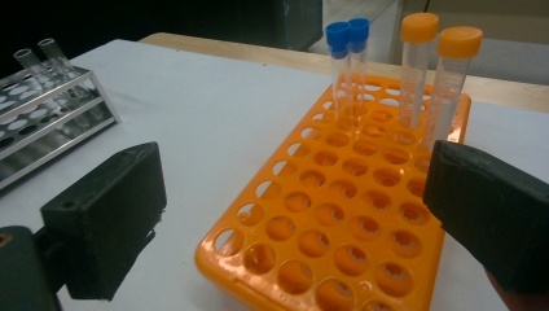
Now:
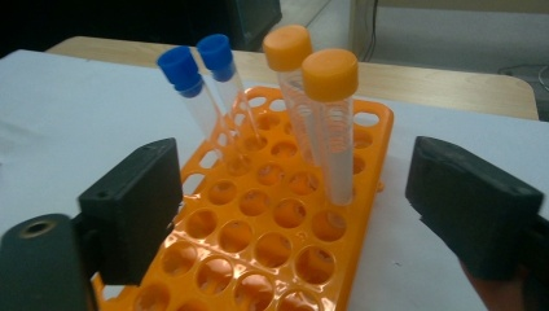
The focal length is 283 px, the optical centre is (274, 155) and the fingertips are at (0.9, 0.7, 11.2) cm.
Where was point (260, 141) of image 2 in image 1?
[362, 109]
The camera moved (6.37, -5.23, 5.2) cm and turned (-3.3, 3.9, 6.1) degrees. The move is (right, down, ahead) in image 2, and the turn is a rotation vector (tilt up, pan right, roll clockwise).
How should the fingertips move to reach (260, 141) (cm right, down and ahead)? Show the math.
Match in image 1: (362, 109)
Lens distortion: small
Without the rotation = (362, 109) rotated by (3.3, -3.9, -6.1) degrees = (336, 85)
Disparity in x = 336 - 260 = 76 px
Pixels from centre = 336 - 274 = 62 px
Depth = (focal length · move right - pixels from centre · move ahead) / disparity = (283 · 6.37 - 62 · 5.2) / 76 = (1802.71 - 322.4) / 76 = 1480.31 / 76 = 19.5 cm
Right of the camera = (x - centre x) · depth / focal length = (260 - 274) · 19.5 / 283 = -1.0 cm
Down from the camera = (y - centre y) · depth / focal length = (141 - 155) · 19.5 / 283 = -1.0 cm
From the fingertips = (right, down, depth) - fingertips = (-1.0, -1.0, 19.5) - (0.9, 0.7, 11.2) = (-1.9, -1.7, 8.3) cm
Would closing now pinch that exact spot? no
